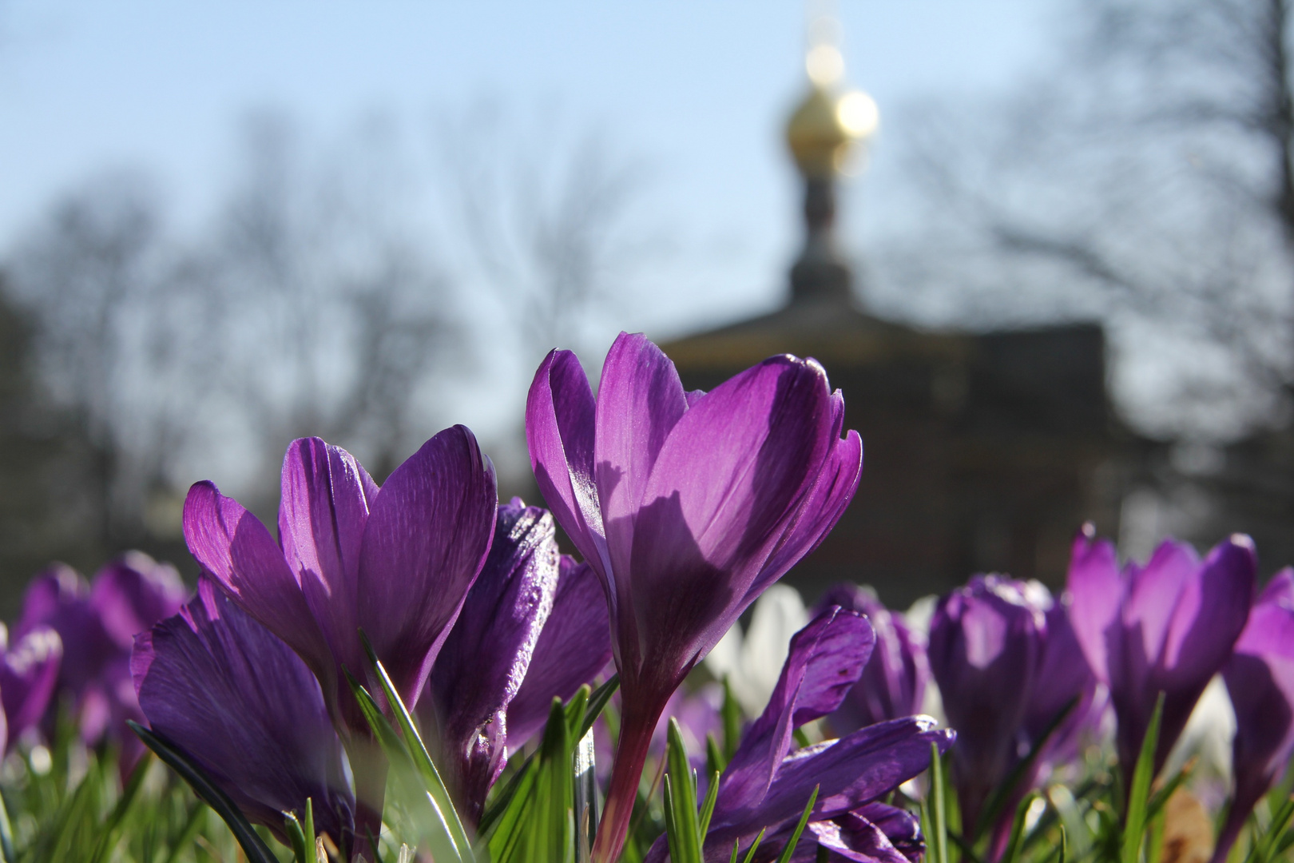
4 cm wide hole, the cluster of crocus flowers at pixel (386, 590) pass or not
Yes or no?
no
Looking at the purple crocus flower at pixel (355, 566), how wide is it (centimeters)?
~4.7 cm
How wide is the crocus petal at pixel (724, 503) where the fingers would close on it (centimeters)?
~2.3 cm
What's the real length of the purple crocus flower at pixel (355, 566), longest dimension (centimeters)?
~6.6 cm
